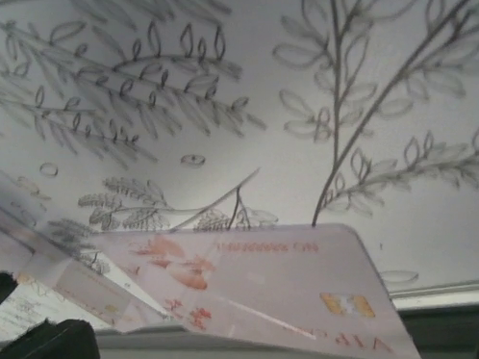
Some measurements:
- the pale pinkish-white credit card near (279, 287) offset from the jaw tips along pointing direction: 0.01 meters
